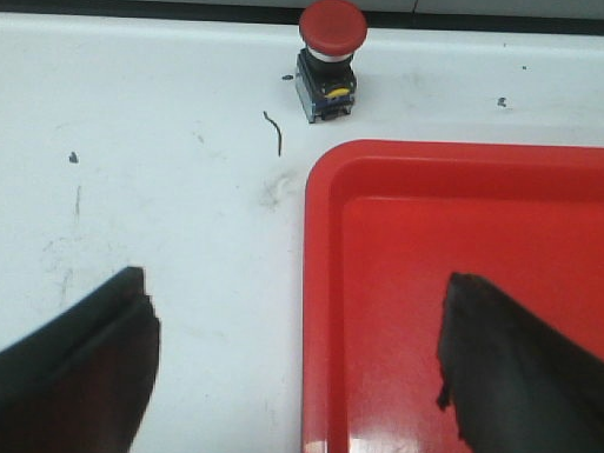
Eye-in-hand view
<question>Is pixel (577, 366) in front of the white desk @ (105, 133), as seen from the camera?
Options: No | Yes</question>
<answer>Yes</answer>
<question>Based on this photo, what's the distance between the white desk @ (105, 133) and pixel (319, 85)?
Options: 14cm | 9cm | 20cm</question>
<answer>14cm</answer>
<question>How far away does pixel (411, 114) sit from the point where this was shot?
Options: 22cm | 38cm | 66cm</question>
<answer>38cm</answer>
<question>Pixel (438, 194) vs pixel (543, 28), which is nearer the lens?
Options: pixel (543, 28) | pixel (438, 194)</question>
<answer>pixel (438, 194)</answer>
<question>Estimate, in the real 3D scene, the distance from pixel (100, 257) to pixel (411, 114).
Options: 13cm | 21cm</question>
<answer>21cm</answer>
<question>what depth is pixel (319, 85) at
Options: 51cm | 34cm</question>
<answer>34cm</answer>
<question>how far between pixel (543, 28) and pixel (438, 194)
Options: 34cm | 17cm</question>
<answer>17cm</answer>
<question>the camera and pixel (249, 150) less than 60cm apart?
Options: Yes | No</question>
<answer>Yes</answer>
